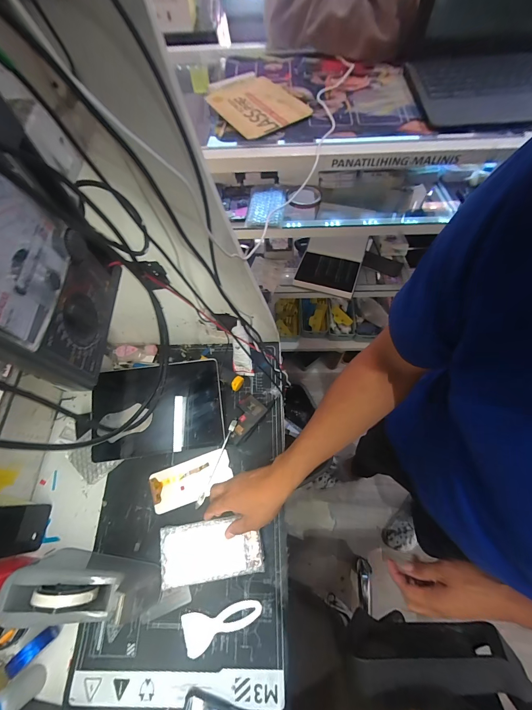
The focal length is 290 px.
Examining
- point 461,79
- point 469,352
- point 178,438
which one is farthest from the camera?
point 178,438

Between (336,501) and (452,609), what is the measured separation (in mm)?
838

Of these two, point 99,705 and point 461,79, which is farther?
point 461,79

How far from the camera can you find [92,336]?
0.225m

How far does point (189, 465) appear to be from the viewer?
1.829ft

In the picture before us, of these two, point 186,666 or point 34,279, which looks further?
point 186,666

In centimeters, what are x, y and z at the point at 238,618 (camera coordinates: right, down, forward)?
(-4.3, 41.3, 46.2)

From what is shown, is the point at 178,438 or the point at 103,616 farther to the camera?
the point at 178,438

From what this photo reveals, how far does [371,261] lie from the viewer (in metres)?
0.939

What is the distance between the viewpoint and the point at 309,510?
1.198 meters

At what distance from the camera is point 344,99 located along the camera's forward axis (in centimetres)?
55.0

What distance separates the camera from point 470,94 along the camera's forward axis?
2.157 feet

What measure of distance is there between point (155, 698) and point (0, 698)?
21.1cm

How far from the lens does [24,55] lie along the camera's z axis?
0.210 meters

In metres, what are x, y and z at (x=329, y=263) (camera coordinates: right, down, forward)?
(0.208, -0.302, 0.956)

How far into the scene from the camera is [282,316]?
118.5 cm

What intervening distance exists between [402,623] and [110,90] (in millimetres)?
1109

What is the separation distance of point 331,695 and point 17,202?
871 millimetres

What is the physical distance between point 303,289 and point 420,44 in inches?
22.32

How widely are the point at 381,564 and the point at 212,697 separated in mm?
861

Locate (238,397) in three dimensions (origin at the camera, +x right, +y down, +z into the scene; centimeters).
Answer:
(-5.9, 8.9, 60.7)

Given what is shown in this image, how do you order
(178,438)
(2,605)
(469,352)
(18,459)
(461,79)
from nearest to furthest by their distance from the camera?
(469,352), (2,605), (18,459), (461,79), (178,438)

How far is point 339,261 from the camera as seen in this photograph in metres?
0.954
